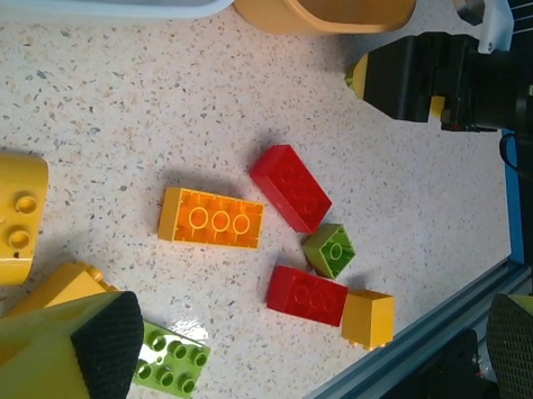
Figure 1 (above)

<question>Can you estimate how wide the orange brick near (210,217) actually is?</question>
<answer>Approx. 1.2 inches</answer>
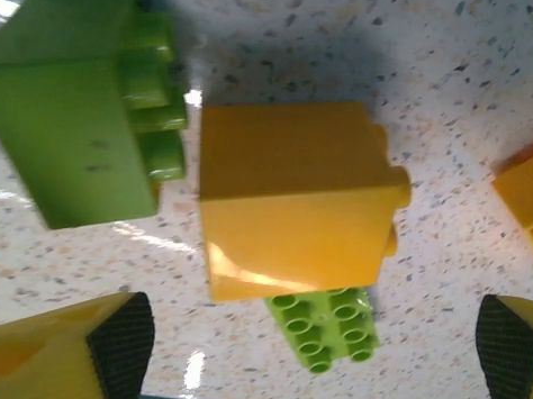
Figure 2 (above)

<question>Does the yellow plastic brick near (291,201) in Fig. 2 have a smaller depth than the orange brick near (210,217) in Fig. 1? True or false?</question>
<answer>True</answer>
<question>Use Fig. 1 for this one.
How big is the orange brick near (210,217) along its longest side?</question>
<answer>Approx. 2.6 inches</answer>
